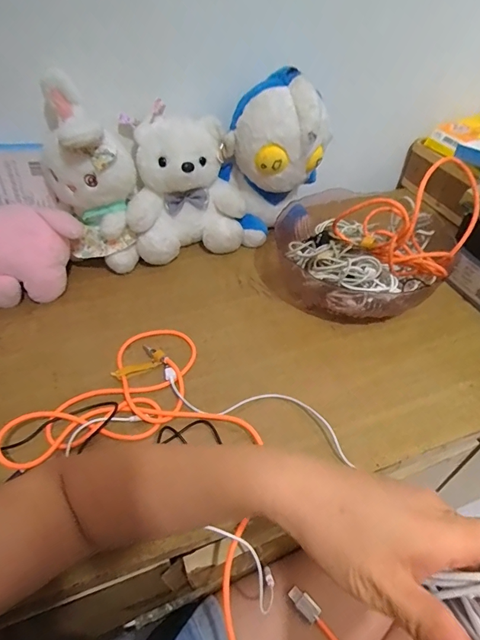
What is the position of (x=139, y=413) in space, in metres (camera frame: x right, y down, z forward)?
(-0.115, 0.107, 0.440)

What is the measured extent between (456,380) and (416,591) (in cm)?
35.4

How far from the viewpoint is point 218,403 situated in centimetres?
45.1

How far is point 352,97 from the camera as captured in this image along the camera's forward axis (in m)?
0.806

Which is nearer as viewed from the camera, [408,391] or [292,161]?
[408,391]

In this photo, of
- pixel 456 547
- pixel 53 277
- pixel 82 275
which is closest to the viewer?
pixel 456 547

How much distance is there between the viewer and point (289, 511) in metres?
0.222

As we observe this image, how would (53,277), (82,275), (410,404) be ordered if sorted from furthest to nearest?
(82,275), (53,277), (410,404)

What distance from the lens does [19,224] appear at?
52.3cm

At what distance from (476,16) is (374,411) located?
2.768ft

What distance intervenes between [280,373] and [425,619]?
1.049 feet

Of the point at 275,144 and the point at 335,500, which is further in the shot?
the point at 275,144

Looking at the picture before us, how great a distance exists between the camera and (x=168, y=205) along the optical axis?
58.5 centimetres

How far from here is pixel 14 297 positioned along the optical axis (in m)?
0.557

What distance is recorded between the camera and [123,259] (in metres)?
0.592

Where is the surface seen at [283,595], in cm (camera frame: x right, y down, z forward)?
(4.8, 30.3, 42.3)

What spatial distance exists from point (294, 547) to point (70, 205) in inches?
21.85

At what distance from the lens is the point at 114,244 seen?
0.589 metres

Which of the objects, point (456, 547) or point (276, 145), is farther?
point (276, 145)

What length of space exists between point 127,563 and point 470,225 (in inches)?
21.20

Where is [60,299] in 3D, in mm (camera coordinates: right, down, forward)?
(-265, -31, 570)

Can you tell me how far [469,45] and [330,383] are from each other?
31.68 inches

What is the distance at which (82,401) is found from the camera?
1.482 feet
